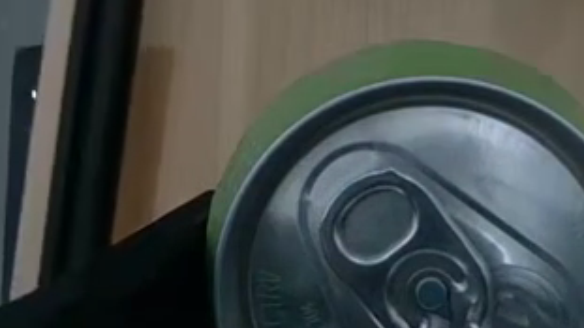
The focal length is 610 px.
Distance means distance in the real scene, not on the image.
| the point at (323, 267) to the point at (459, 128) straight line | 1 in. |
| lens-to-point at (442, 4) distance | 8 in. |
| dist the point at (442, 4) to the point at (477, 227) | 5 in. |
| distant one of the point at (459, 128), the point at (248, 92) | The point at (248, 92). |
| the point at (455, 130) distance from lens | 3 in. |
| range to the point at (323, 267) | 3 in. |
